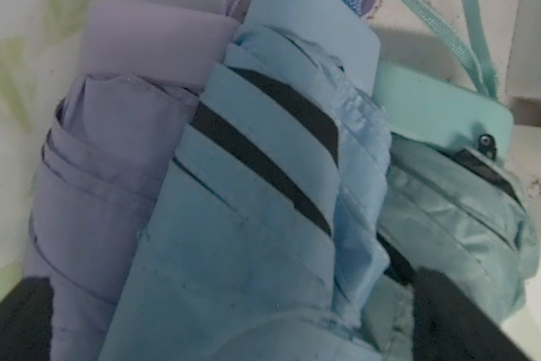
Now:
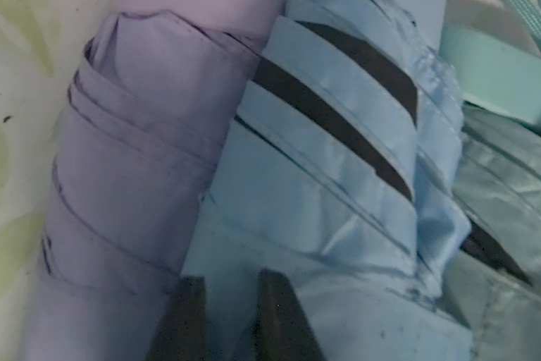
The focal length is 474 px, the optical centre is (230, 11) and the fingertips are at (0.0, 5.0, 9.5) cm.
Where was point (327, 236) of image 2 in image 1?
[249, 271]
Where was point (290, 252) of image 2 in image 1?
[217, 288]
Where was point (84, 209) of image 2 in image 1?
[56, 257]
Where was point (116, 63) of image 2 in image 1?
[83, 120]
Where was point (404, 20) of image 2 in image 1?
[331, 65]
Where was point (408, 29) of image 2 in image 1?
[336, 73]
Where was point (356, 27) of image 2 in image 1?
[281, 71]
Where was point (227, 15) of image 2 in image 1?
[181, 71]
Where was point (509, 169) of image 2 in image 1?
[421, 191]
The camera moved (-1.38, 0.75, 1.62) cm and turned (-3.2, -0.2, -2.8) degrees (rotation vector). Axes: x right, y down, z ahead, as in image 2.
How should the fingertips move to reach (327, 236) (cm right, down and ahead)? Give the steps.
Same point in image 1: (249, 271)
Lens distortion: small
Without the rotation = (249, 271) rotated by (3.2, 0.2, 2.8) degrees = (238, 238)
Disparity in x = 238 − 327 = -89 px
Pixels from centre = 238 − 230 = 8 px
Depth = (focal length × move right − pixels from centre × move ahead) ÷ disparity = (474 × (-1.38) − 8 × 1.62) ÷ (-89) = (-654.12 − 12.96) ÷ (-89) = -667.08 ÷ (-89) = 7.5 cm
Right of the camera ≈ 1.5 cm
Down from the camera ≈ 3.3 cm
Offset = (right, down, depth) − fingertips = (1.5, 3.3, 7.5) − (0.0, 5.0, 9.5) = (1.5, -1.7, -2.0) cm
Would the fingertips close on that exact spot? no
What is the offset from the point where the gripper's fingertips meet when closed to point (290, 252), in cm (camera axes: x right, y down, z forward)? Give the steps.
Same point in image 1: (217, 288)
Lens distortion: small
Without the rotation = (217, 288) rotated by (3.2, 0.2, 2.8) degrees = (207, 253)
Disparity in x = 207 − 290 = -83 px
Pixels from centre = 207 − 230 = -23 px
Depth = (focal length × move right − pixels from centre × move ahead) ÷ disparity = (474 × (-1.38) − (-23) × 1.62) ÷ (-83) = (-654.12 − (-37.26)) ÷ (-83) = -616.86 ÷ (-83) = 7.4 cm
Right of the camera ≈ 0.9 cm
Down from the camera ≈ 3.5 cm
Offset = (right, down, depth) − fingertips = (0.9, 3.5, 7.4) − (0.0, 5.0, 9.5) = (0.9, -1.5, -2.1) cm
Would the fingertips close on that exact spot? no
